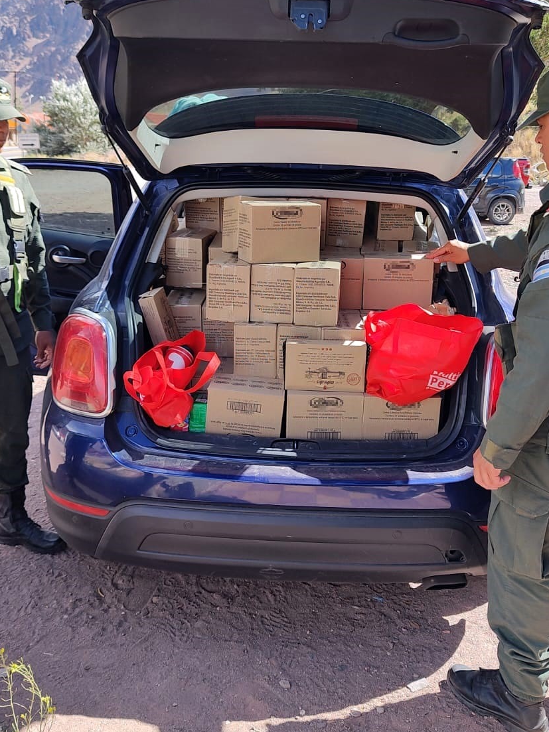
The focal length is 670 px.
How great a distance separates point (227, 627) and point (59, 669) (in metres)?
0.58

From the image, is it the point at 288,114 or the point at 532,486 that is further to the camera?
the point at 288,114

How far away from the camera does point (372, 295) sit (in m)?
2.80

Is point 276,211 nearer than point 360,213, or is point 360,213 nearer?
point 276,211

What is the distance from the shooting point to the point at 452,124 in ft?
9.16

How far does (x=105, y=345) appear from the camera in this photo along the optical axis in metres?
2.24

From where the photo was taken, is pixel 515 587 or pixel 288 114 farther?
pixel 288 114

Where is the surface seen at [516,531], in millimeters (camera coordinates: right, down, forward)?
(683, 465, 1921)

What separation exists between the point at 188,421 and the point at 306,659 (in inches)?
35.8

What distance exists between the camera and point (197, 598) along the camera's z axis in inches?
104

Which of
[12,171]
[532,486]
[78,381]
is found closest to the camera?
[532,486]

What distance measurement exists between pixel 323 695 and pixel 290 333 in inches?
47.9

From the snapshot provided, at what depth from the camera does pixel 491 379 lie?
223cm

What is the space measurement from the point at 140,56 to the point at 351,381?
145cm

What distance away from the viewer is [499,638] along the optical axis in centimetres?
208

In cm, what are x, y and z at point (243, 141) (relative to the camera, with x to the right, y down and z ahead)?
(-13, -95, 281)

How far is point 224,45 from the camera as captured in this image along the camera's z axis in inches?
95.1

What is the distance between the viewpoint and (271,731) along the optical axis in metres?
2.06

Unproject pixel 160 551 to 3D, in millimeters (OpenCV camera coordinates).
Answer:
(-354, 577, 2143)

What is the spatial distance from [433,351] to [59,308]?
2347 mm

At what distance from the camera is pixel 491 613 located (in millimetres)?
2075

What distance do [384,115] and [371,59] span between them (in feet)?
1.11

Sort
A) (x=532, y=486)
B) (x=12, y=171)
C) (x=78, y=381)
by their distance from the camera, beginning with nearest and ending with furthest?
(x=532, y=486) → (x=78, y=381) → (x=12, y=171)
